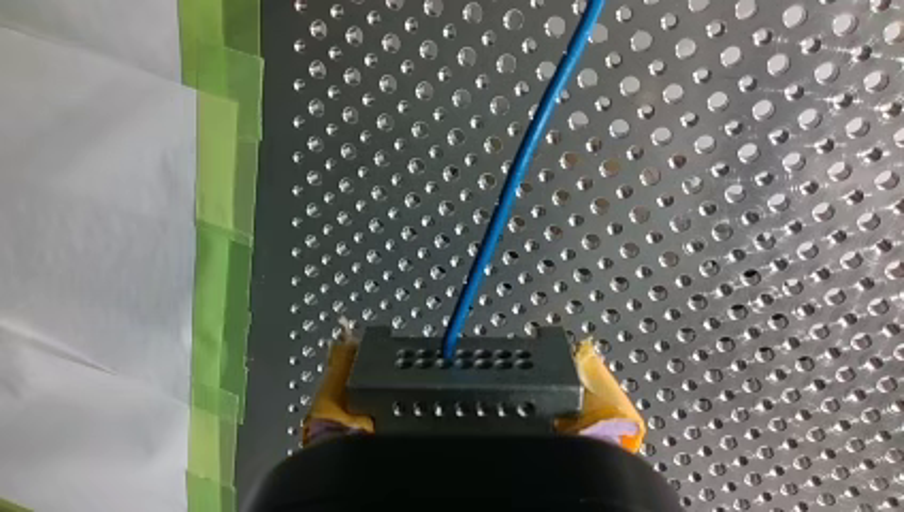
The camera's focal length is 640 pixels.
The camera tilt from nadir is 28°.
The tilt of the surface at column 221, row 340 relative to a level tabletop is 0°.
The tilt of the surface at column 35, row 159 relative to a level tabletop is 4°.
